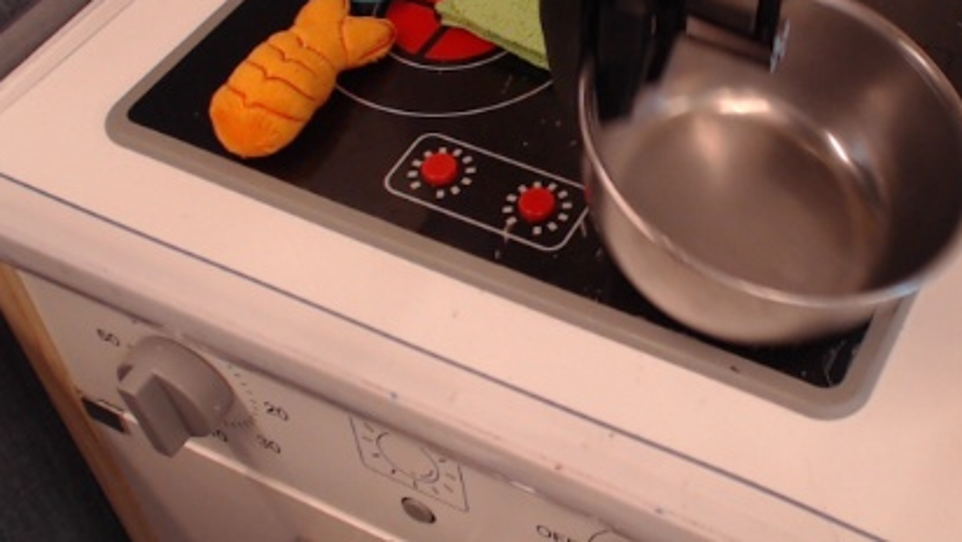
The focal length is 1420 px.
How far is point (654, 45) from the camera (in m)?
0.400
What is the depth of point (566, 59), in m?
0.417
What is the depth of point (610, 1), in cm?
39.4
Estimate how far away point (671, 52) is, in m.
0.428
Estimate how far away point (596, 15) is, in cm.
42.1
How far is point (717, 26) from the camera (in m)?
0.393
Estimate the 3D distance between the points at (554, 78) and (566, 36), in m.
0.020
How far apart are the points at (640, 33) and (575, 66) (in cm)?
3.4
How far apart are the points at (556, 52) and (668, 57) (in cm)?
3.5
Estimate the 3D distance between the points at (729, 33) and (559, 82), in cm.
6.1
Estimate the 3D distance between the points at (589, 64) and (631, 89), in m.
0.025
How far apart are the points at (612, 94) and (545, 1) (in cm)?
3.4
